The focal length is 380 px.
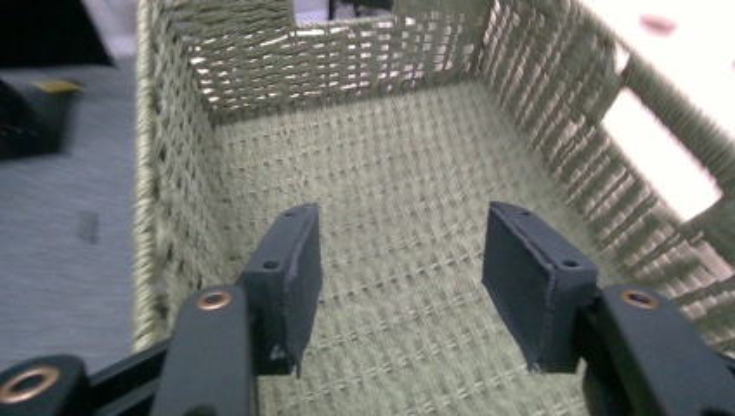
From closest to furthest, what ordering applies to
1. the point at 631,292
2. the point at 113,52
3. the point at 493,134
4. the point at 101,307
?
1. the point at 631,292
2. the point at 493,134
3. the point at 101,307
4. the point at 113,52

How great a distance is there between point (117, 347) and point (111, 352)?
0.046ft

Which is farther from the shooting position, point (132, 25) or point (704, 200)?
point (132, 25)

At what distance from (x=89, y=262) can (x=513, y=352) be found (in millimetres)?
1098

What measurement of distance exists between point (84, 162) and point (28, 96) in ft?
1.15

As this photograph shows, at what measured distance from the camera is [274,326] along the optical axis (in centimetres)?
7.5

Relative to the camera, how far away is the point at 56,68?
1054 millimetres

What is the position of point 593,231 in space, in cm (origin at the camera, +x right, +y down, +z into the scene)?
(16.9, 1.7, 28.0)

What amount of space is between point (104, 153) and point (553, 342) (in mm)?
1394

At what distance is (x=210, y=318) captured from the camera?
0.213 feet

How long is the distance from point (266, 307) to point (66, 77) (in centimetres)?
170.7

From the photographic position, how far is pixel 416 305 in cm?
24.6

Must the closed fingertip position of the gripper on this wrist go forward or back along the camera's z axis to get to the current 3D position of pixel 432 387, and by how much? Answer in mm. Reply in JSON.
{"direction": "forward", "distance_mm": 107}

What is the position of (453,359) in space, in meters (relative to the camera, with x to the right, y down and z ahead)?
(0.052, 0.092, 0.229)

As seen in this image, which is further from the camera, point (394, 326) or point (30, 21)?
point (30, 21)

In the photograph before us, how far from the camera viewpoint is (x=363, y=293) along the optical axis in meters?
0.25

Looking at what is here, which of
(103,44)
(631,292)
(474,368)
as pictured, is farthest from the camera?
(103,44)

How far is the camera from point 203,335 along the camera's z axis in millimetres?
61

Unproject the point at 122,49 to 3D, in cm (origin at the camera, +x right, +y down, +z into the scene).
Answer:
(-93.9, -60.8, 142.6)

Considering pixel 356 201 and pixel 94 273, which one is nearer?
pixel 356 201

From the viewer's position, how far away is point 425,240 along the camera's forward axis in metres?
0.27

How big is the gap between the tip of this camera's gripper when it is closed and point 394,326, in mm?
142

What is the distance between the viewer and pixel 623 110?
13.88 inches

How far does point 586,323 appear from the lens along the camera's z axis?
0.07 m

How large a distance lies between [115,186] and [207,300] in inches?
49.19

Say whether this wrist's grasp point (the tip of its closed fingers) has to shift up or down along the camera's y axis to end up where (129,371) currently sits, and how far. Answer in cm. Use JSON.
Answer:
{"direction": "down", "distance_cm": 1.9}

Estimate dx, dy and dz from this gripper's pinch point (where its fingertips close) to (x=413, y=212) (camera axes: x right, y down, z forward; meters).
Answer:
(0.024, -0.004, 0.169)
